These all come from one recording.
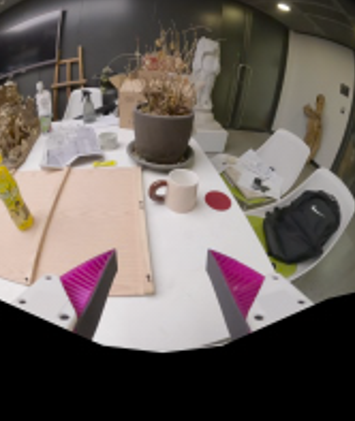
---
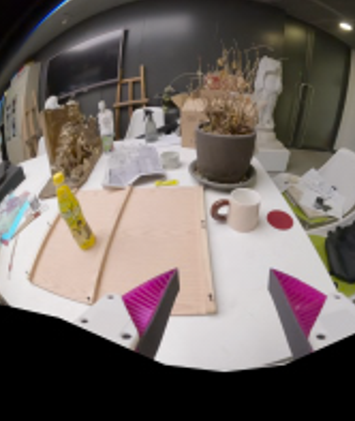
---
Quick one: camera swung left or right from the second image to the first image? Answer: right
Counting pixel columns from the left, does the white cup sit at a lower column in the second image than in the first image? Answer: no
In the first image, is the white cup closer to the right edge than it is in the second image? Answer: no
